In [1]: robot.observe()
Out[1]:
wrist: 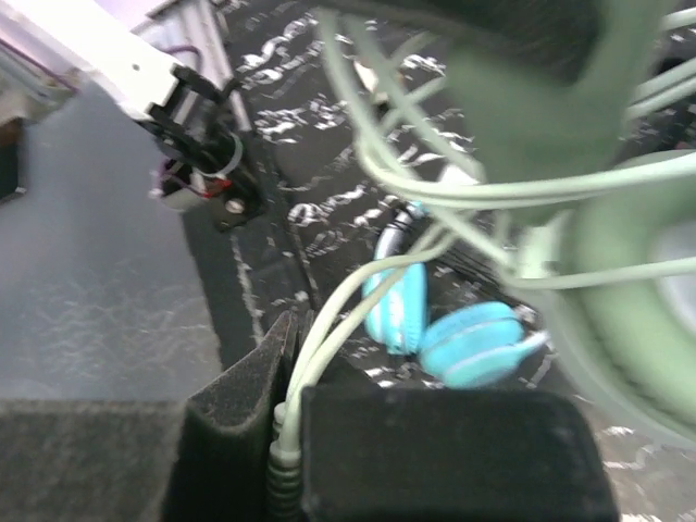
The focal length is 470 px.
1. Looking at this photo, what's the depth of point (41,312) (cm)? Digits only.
61.3
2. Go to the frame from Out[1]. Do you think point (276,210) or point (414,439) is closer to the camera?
point (414,439)
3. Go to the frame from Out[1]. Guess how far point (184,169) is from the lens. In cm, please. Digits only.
60.1
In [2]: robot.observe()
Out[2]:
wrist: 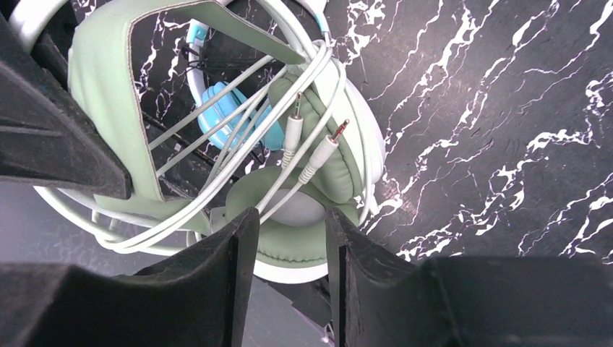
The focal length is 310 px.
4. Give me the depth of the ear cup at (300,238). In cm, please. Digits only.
20.9
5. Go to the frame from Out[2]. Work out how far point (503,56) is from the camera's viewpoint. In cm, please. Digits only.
35.0
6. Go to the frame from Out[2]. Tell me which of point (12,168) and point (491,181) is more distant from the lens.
point (491,181)
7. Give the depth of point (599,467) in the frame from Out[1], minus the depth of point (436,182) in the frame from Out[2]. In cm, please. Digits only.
-37.1
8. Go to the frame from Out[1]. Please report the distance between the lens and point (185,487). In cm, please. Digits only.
4.2
